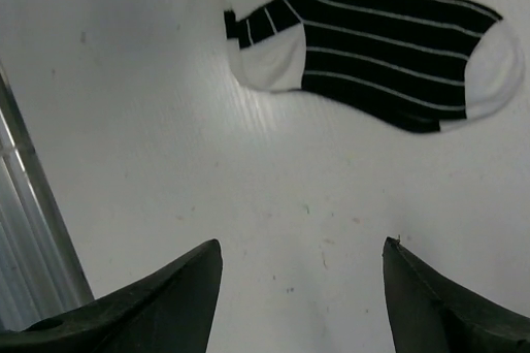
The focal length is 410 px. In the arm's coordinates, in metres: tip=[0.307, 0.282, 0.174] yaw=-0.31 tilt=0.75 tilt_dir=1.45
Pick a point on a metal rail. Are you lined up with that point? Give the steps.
Metal rail: at (7, 233)
Going straight down, the gripper lands at: (348, 194)
Offset right in the image ≈ -0.311 m
Offset up in the image ≈ -0.042 m
Image right, in the arm's axes = (cos(yaw), sin(yaw)) = (cos(-0.31), sin(-0.31)) = (0.952, -0.305)
Image up, in the arm's axes = (-sin(yaw), cos(yaw)) = (0.305, 0.952)
Move = offset right * image right + offset up * image up = -0.311 * (0.952, -0.305) + (-0.042) * (0.305, 0.952) = (-0.309, 0.055) m
Goal = tip + move = (0.307, 0.282) + (-0.309, 0.055) = (-0.002, 0.337) m
Distance to move = sqrt((-0.309)^2 + 0.055^2) = 0.314 m
Lined up (within 0.02 m)? 0.314 >= 0.02, so no
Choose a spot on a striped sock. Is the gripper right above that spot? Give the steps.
Striped sock: at (378, 40)
Going straight down, the gripper lands at: (348, 194)
Offset right in the image ≈ 0.022 m
Offset up in the image ≈ 0.108 m
Image right, in the arm's axes = (cos(yaw), sin(yaw)) = (cos(-0.31), sin(-0.31)) = (0.952, -0.305)
Image up, in the arm's axes = (-sin(yaw), cos(yaw)) = (0.305, 0.952)
Move = offset right * image right + offset up * image up = 0.022 * (0.952, -0.305) + 0.108 * (0.305, 0.952) = (0.054, 0.096) m
Goal = tip + move = (0.307, 0.282) + (0.054, 0.096) = (0.361, 0.378) m
Distance to move = sqrt(0.054^2 + 0.096^2) = 0.110 m
Lined up (within 0.02 m)? 0.110 >= 0.02, so no
